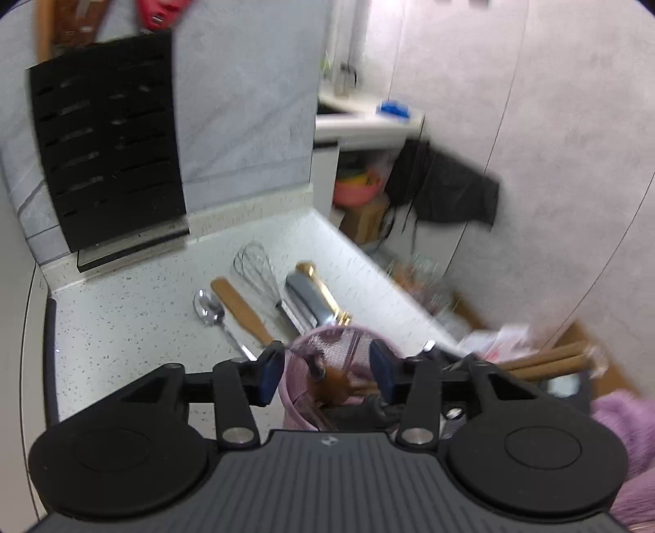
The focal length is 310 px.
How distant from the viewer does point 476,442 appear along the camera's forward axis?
5.4cm

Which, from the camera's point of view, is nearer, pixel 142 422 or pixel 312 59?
pixel 142 422

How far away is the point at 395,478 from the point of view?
0.05m

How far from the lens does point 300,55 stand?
0.33 m

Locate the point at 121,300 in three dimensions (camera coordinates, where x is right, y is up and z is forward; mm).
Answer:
(-255, -31, 313)

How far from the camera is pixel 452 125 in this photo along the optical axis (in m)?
1.05

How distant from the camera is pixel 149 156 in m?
0.27

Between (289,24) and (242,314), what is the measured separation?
36.6cm

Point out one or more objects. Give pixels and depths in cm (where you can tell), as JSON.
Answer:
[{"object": "wooden spatula", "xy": [242, 308], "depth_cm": 32.9}, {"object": "spoon", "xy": [209, 312], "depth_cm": 32.2}, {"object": "black knife block", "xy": [107, 140], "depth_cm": 22.6}, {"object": "cup", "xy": [340, 349]}, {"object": "brown-handled fork", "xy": [334, 379]}, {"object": "whisk", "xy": [258, 267], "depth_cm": 38.7}]

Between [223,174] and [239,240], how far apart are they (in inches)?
3.80

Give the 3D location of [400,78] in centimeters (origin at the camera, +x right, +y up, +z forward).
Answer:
(32.7, 89.1, 116.0)

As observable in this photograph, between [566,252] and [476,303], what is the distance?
1.592 feet

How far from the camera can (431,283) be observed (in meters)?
1.22

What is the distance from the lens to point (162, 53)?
205 mm

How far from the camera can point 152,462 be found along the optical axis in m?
0.05

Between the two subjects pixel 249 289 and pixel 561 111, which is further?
pixel 561 111

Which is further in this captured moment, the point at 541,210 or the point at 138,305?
the point at 541,210

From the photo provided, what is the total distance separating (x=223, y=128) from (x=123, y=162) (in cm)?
14.2
